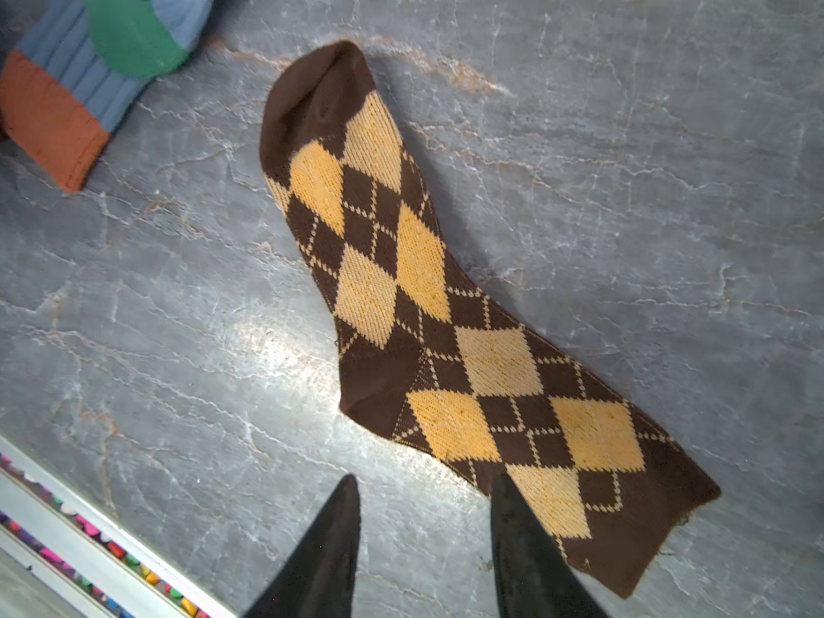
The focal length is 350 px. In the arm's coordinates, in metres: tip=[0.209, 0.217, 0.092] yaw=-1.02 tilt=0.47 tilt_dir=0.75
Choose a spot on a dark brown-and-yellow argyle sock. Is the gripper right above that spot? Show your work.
Dark brown-and-yellow argyle sock: pixel (456, 382)
Where the gripper would land: (439, 410)
Offset right in the image ≈ 0.008 m
Offset up in the image ≈ 0.013 m
Image right, in the arm's axes = (cos(yaw), sin(yaw)) = (cos(-1.02), sin(-1.02)) = (0.523, -0.852)
Image up, in the arm's axes = (-sin(yaw), cos(yaw)) = (0.852, 0.523)
Move = offset right * image right + offset up * image up = 0.008 * (0.523, -0.852) + 0.013 * (0.852, 0.523) = (0.015, 0.000) m
Goal = tip + move = (0.209, 0.217) + (0.015, 0.000) = (0.224, 0.217) m
Length of the move = sqrt(0.015^2 + 0.000^2) = 0.015 m
Lined up (within 0.02 m)? 0.015 < 0.02, so yes
